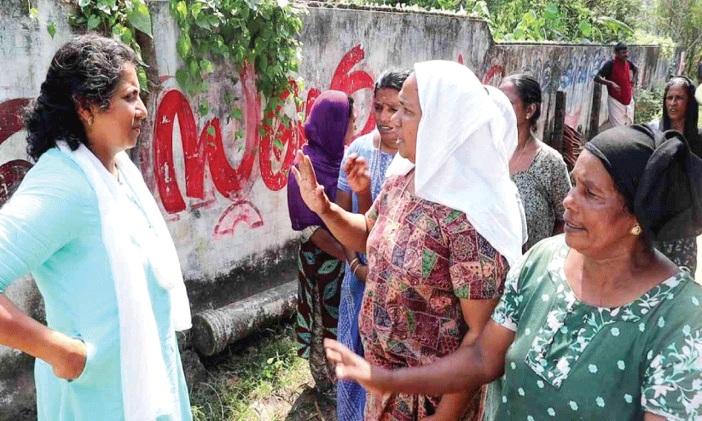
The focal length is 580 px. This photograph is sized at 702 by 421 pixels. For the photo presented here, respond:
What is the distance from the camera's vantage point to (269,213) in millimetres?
4457

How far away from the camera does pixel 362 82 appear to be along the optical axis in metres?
5.21

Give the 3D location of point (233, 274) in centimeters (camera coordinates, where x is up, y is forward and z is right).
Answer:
(-47, 418, -85)

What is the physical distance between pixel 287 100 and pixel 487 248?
9.88ft

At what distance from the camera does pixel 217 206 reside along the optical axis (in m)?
4.00

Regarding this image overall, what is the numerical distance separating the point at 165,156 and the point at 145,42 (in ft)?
2.26

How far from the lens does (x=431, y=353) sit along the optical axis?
186 centimetres

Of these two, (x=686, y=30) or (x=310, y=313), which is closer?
(x=310, y=313)

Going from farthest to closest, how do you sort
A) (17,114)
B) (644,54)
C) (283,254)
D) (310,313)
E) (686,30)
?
(686,30) > (644,54) > (283,254) > (310,313) > (17,114)

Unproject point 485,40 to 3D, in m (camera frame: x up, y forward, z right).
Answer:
(2.12, 7.17, 1.68)

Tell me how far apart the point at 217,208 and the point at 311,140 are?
3.57 feet

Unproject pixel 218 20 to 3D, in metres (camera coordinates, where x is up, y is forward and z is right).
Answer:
(1.17, 3.55, -0.82)

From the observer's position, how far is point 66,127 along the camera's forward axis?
68.7 inches

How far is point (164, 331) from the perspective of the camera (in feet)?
6.44

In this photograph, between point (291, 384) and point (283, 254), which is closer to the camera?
point (291, 384)

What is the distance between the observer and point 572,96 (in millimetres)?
10055

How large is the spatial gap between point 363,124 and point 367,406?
3.56m

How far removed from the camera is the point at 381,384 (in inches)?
64.1

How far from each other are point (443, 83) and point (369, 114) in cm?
363

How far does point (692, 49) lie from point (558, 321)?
22504 millimetres

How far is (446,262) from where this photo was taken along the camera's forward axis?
1772 mm

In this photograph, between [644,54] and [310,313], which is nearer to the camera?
[310,313]

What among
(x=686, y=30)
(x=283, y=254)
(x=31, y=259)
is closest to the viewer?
(x=31, y=259)
